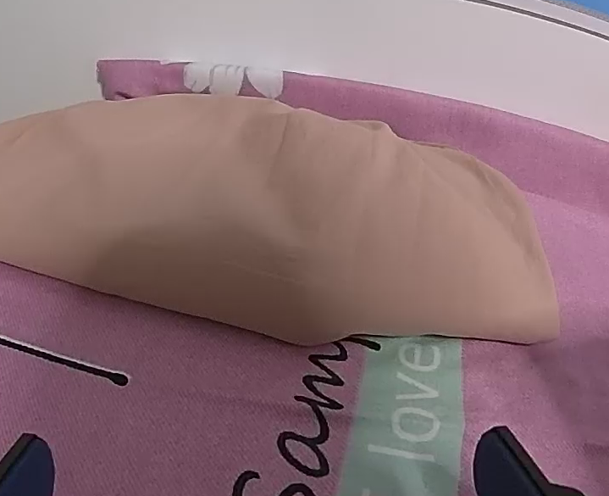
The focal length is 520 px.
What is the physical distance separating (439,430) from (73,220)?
0.233 metres

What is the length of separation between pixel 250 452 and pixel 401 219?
0.142 meters

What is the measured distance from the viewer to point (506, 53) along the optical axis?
1.464 feet

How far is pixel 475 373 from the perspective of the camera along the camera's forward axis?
24.8 centimetres

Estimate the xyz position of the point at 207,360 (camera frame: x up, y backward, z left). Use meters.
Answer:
(-0.053, -0.240, 0.046)

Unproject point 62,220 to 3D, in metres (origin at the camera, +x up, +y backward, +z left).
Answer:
(0.019, -0.293, 0.146)

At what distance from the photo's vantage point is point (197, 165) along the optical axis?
11.78 inches

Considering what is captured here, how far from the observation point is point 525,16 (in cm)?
42.5

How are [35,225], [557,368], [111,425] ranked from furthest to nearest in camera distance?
[35,225]
[557,368]
[111,425]

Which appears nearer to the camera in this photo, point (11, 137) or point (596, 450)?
point (596, 450)

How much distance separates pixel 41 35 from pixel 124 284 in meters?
0.413

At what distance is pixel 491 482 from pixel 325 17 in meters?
0.451

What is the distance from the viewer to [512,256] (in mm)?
271

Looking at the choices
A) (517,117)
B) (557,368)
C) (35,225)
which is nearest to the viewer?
(557,368)

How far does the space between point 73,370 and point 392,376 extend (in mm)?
152

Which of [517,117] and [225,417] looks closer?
[225,417]

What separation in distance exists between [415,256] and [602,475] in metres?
0.144

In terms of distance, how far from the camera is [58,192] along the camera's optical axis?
30.2 centimetres

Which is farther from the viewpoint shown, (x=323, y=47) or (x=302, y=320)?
(x=323, y=47)

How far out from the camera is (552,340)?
0.267 m

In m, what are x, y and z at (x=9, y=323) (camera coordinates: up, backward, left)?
(-0.038, -0.244, 0.156)

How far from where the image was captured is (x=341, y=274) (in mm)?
261

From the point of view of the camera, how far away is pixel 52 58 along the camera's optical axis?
20.59 inches
